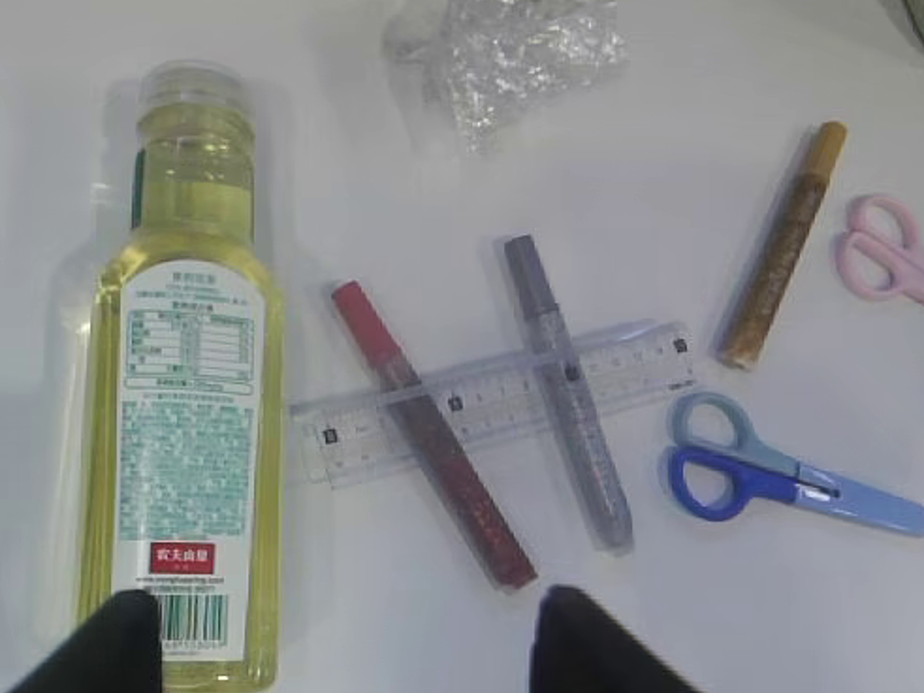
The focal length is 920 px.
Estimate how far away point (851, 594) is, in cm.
38.3
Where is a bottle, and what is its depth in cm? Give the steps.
Position in the image: (187, 405)
Opposite edges: (175, 692), (196, 63)
Size in the image = √((196 − 175)² + (692 − 63)²) = 629 px
Real size ≈ 20.2 cm
Depth = focal length × real size ÷ size in the image = 920 × 20.2 ÷ 629 = 29.5 cm
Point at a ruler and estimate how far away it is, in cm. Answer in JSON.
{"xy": [345, 439], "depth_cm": 33.3}
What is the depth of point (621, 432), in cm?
37.3
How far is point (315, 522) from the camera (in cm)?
33.8
